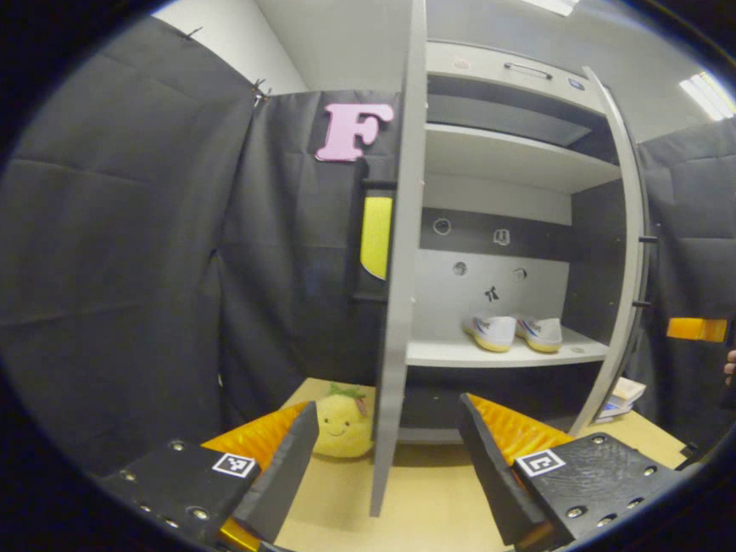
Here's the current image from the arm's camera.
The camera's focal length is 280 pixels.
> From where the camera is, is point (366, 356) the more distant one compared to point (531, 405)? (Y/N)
Y
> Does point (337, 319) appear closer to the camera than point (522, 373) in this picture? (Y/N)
N
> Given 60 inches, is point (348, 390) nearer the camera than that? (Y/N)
Y
